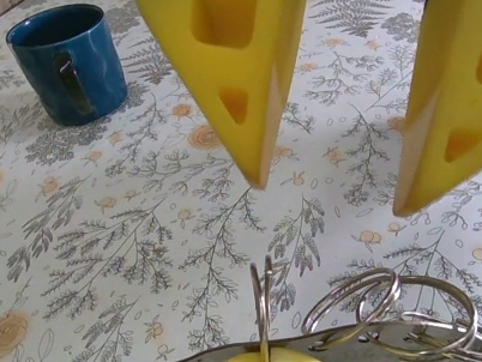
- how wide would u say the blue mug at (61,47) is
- 82 millimetres
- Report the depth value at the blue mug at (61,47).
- 389 millimetres
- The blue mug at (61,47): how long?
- 116 millimetres
